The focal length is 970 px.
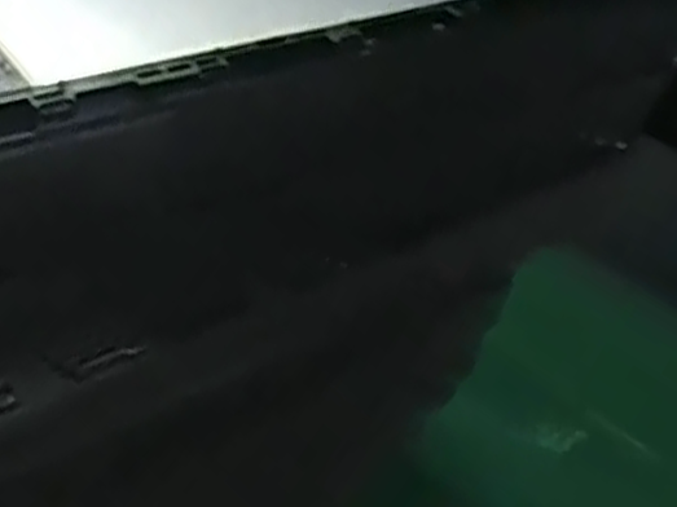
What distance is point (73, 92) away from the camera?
0.486 ft

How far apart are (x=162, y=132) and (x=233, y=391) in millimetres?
68

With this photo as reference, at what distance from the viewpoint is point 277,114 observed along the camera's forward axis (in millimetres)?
178

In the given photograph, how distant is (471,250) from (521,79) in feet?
0.171

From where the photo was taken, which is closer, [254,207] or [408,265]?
[254,207]

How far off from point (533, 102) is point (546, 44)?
0.043 feet

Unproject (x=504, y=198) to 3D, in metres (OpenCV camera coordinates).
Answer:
(0.040, -0.013, 0.242)

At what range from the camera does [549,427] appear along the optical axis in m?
0.440

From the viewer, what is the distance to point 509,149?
0.225 metres

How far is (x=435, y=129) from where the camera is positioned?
0.202 meters

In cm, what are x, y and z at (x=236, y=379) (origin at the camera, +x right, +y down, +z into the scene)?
(-2.2, 2.7, 20.4)

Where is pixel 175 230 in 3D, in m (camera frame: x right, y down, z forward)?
(-0.029, -0.004, 0.174)

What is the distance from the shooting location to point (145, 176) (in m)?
0.163

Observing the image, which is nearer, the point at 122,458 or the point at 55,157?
the point at 55,157

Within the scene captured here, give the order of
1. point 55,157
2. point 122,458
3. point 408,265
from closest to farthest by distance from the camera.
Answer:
point 55,157, point 122,458, point 408,265

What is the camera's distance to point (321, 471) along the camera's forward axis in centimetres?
30.2

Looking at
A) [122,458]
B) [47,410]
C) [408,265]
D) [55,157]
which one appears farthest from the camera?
[408,265]

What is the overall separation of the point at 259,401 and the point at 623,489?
25.3cm

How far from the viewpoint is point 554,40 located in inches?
8.50

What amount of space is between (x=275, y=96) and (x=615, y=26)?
9.8 cm

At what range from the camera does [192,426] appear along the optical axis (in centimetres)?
20.5

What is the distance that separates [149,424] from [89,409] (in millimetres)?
16
